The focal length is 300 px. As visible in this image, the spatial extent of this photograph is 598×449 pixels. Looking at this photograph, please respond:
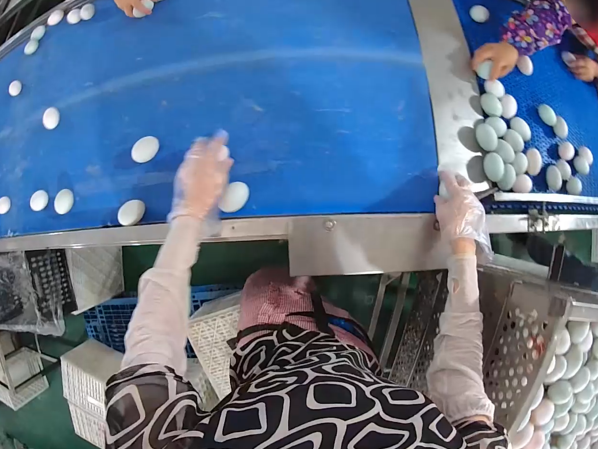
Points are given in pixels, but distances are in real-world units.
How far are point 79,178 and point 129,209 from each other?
0.659 feet

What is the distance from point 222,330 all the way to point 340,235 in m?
0.720

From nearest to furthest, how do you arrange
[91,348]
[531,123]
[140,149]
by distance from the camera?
[140,149] → [531,123] → [91,348]

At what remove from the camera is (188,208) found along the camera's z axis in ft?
1.451

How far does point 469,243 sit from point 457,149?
22.3cm

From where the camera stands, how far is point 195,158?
460 millimetres

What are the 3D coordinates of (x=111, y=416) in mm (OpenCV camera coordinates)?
(-176, 176, 191)

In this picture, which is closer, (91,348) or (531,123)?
(531,123)

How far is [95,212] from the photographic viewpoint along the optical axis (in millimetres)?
533

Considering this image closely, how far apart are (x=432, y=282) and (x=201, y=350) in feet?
2.805

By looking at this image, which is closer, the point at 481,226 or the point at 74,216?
the point at 481,226

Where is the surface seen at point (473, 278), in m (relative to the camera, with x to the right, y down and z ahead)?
(0.279, 0.081, 0.406)

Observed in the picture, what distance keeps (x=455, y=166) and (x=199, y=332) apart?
990 mm

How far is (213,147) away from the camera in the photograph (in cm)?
47.5

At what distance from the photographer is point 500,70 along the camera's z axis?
0.485 m

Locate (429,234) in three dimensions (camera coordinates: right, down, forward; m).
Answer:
(0.239, 0.016, 0.505)

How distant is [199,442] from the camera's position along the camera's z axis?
0.163 meters

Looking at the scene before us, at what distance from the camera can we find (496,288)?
0.438m

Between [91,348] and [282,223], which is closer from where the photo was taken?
[282,223]

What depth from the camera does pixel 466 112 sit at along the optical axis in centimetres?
54.1

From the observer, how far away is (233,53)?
0.537 m

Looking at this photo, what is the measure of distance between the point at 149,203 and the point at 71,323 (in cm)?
153.7

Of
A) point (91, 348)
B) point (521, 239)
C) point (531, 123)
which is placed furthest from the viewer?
point (521, 239)
